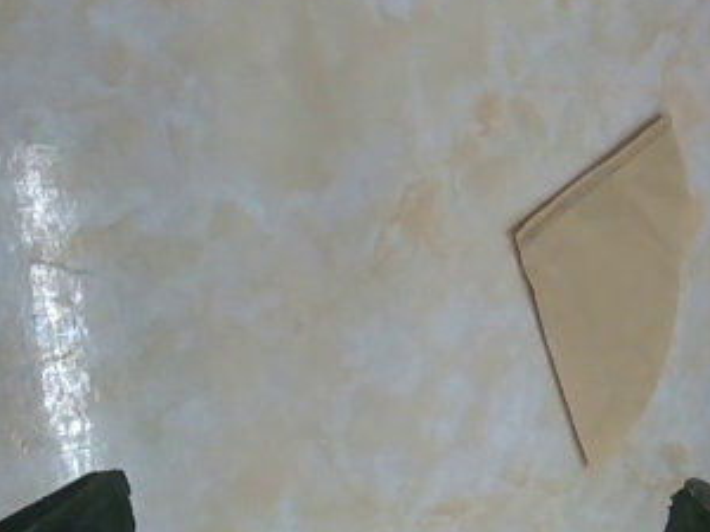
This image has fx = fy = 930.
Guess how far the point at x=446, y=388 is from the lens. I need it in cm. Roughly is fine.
33 centimeters.
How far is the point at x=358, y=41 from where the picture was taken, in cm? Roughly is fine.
29 centimeters.
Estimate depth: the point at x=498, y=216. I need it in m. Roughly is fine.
0.34 meters.
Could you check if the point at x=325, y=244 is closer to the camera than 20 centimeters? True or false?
False.
